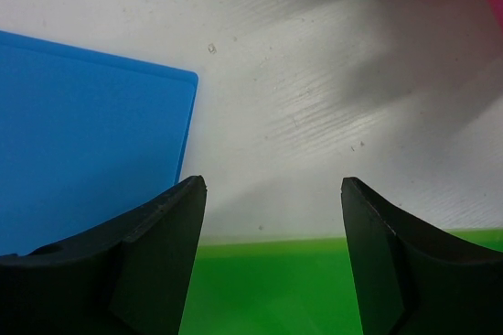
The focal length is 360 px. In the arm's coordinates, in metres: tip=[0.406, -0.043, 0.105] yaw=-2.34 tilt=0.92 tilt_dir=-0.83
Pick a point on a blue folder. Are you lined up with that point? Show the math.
Blue folder: pixel (90, 124)
Where the gripper would land, going straight down: (267, 174)
Gap right in the picture ≈ -0.118 m
Gap up in the picture ≈ 0.034 m
Picture right, in the arm's axes = (cos(yaw), sin(yaw)) = (cos(-2.34), sin(-2.34)) = (-0.696, -0.718)
Picture up, in the arm's axes = (-sin(yaw), cos(yaw)) = (0.718, -0.696)
Move = gap right × picture right + gap up × picture up = -0.118 × (-0.696, -0.718) + 0.034 × (0.718, -0.696) = (0.107, 0.061) m
Target = tip + move = (0.406, -0.043) + (0.107, 0.061) = (0.513, 0.018) m
Distance to move = √(0.107² + 0.061²) = 0.123 m
Lined up (within 0.02 m)? 0.123 ≥ 0.02, so no
